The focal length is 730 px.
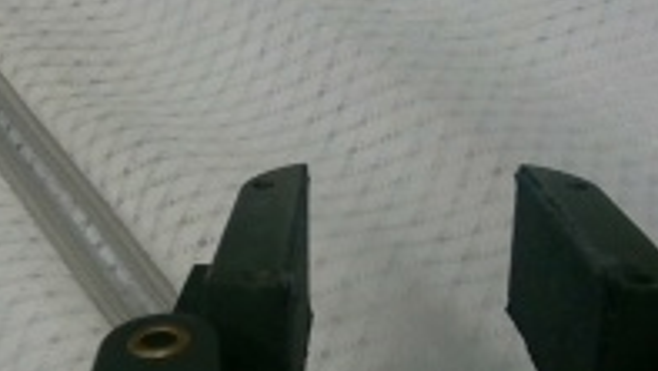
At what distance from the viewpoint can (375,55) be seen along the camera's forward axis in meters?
0.18

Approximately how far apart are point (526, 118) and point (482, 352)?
0.190 feet

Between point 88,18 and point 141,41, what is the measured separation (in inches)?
0.75

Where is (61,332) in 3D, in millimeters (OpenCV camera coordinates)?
(-58, 32, 158)

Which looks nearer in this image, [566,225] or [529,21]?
[566,225]

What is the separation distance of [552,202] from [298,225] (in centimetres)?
3.3

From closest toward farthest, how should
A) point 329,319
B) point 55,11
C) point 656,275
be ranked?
1. point 656,275
2. point 329,319
3. point 55,11

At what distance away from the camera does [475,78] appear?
178 millimetres

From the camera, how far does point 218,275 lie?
0.255 feet

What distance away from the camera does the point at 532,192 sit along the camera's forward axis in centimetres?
9.6

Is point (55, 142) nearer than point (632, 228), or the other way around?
point (632, 228)

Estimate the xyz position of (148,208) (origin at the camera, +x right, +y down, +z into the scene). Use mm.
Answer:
(-42, 5, 172)

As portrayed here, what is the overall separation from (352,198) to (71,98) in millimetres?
80

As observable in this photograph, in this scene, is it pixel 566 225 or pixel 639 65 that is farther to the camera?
pixel 639 65

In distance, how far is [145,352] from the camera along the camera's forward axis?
70 mm

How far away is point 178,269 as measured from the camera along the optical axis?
0.530 ft

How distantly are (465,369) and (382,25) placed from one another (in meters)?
0.09

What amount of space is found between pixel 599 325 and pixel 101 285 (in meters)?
0.12

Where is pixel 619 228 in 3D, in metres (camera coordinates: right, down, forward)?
(0.034, 0.005, 0.084)

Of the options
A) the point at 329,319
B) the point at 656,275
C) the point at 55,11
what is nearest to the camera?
the point at 656,275

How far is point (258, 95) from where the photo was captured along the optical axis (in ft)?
0.60

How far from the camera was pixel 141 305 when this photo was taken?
159 mm

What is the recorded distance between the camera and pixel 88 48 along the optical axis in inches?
7.81
